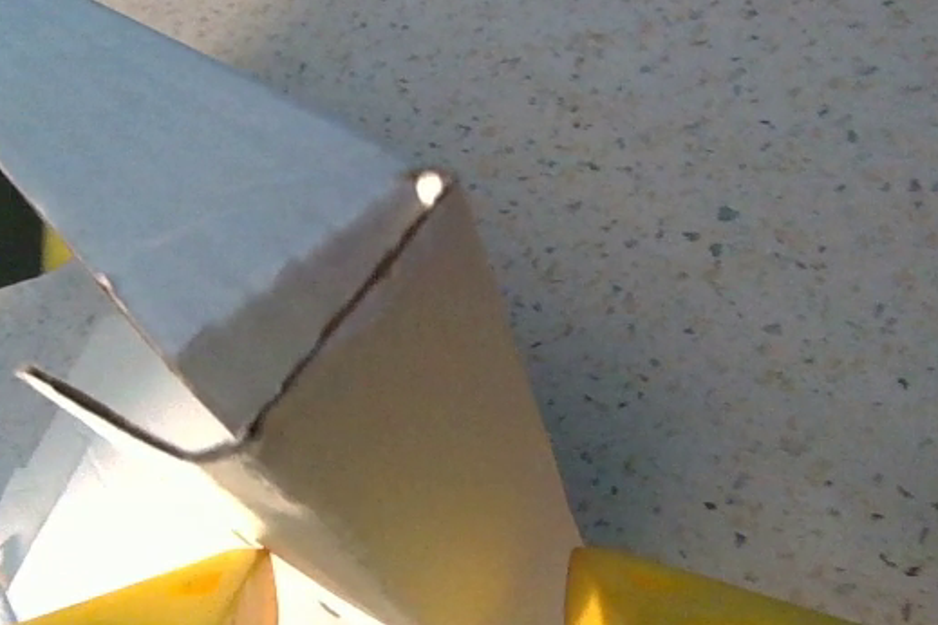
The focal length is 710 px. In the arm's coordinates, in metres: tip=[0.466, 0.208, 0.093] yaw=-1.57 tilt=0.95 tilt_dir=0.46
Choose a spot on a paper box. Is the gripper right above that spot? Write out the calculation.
Paper box: at (300, 270)
Where the gripper would land: (419, 584)
Offset right in the picture ≈ 0.016 m (as if seen from straight overhead; perspective puts the point's pixel left of the landing spot)
Offset up in the picture ≈ 0.024 m
Picture right, in the arm's axes = (cos(yaw), sin(yaw)) = (cos(-1.57), sin(-1.57)) = (0.001, -1.000)
Picture up, in the arm's axes = (-sin(yaw), cos(yaw)) = (1.000, 0.001)
Move = offset right × picture right + offset up × picture up = 0.016 × (0.001, -1.000) + 0.024 × (1.000, 0.001) = (0.024, -0.016) m
Goal = tip + move = (0.466, 0.208) + (0.024, -0.016) = (0.490, 0.192) m
Length of the move = √(0.024² + (-0.016)²) = 0.029 m
Lined up (within 0.02 m)? 0.029 ≥ 0.02, so no
